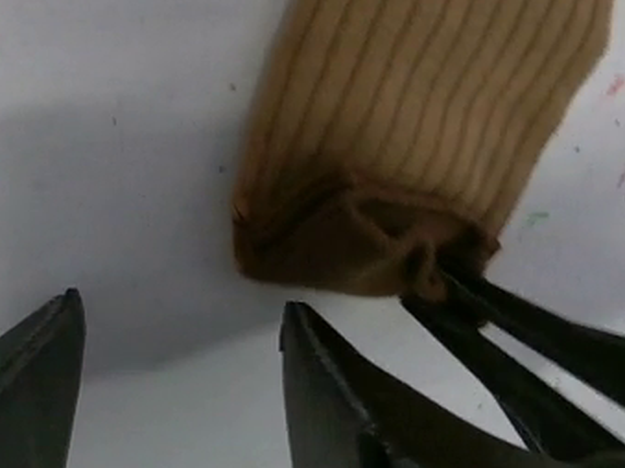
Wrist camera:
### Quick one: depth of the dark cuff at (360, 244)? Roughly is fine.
15 cm

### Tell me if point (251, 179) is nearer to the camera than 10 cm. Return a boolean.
False

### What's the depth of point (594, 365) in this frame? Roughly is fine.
14 cm

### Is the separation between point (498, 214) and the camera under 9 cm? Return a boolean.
False

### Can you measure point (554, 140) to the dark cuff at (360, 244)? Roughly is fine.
7 cm

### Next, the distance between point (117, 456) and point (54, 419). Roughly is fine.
4 cm

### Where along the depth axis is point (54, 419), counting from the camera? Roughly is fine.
13 cm

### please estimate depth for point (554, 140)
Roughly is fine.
20 cm

